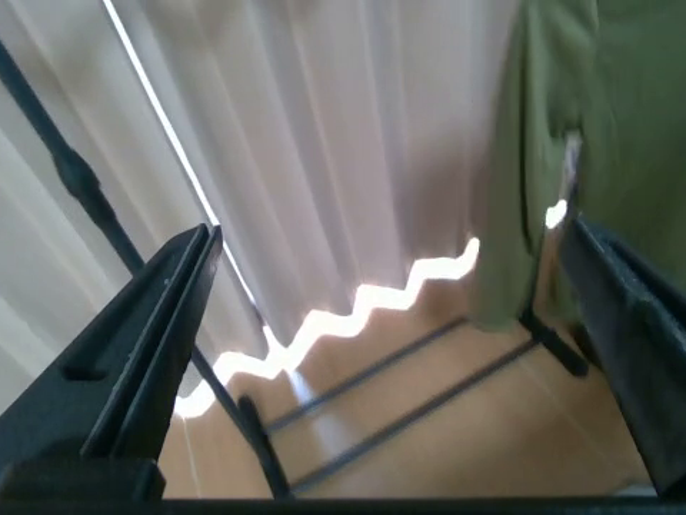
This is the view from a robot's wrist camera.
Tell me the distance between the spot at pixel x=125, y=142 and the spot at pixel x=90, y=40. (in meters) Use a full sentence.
The distance separating the spot at pixel x=125, y=142 and the spot at pixel x=90, y=40 is roughly 0.145 m.

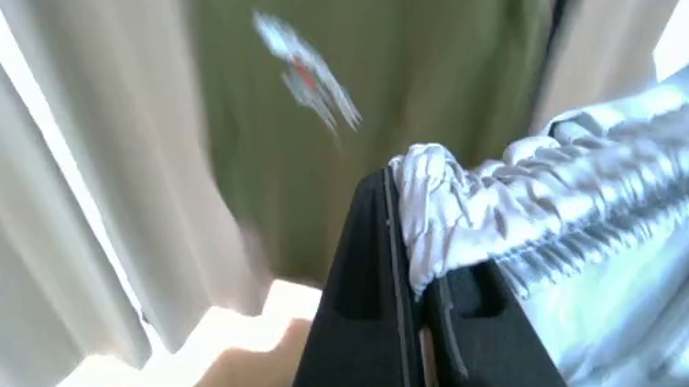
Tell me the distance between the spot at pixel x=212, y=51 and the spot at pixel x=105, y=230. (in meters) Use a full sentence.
The distance separating the spot at pixel x=212, y=51 and the spot at pixel x=105, y=230 is roughly 0.305 m.

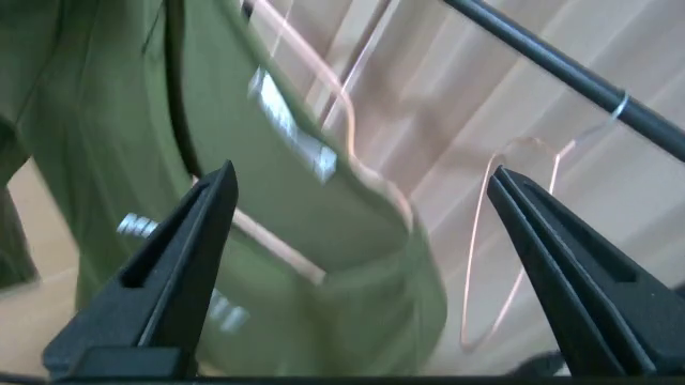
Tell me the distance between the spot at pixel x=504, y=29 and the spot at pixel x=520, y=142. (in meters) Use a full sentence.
The distance separating the spot at pixel x=504, y=29 and the spot at pixel x=520, y=142 is roughly 0.285 m.

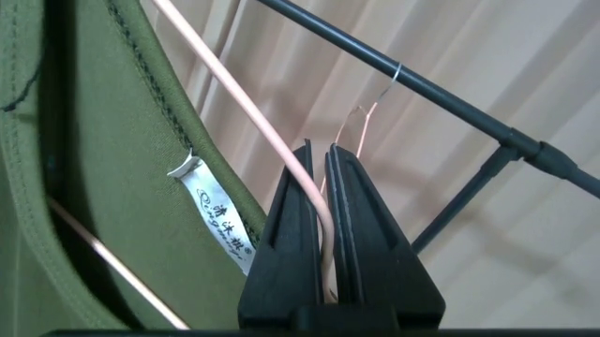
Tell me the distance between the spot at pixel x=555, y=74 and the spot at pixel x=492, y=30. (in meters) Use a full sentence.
The distance separating the spot at pixel x=555, y=74 and the spot at pixel x=492, y=30 is roughly 0.132 m.

